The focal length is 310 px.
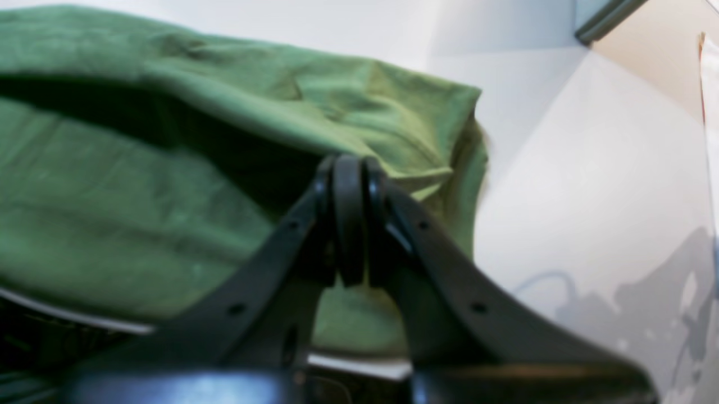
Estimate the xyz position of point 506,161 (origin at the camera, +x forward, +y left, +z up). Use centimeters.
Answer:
(27.7, -13.1, 3.7)

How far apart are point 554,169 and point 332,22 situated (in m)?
0.244

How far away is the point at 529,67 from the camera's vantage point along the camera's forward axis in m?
0.314

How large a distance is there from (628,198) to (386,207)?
32.6 cm

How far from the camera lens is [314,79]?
0.737 feet

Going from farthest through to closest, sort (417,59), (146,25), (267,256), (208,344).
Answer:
1. (417,59)
2. (146,25)
3. (267,256)
4. (208,344)

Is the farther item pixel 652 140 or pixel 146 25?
pixel 652 140

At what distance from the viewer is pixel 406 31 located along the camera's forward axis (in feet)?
0.952

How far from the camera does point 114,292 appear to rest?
0.582 feet

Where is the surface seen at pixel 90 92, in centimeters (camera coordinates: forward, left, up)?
(19.5, 17.3, 7.1)

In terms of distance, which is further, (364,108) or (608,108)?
(608,108)

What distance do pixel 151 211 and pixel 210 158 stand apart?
49 mm

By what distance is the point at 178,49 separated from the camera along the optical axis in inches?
8.09

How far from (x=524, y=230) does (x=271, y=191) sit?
0.690 ft

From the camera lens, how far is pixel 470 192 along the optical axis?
0.816 ft

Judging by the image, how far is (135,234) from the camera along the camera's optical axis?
189mm

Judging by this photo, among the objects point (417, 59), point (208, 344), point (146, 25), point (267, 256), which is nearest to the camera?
point (208, 344)

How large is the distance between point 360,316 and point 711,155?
446 millimetres

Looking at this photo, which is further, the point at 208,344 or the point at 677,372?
the point at 677,372

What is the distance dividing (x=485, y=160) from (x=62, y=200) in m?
0.301

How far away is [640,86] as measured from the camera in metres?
0.346

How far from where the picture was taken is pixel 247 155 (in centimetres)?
20.2

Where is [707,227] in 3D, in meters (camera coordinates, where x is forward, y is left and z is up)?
(0.315, -0.362, -0.026)
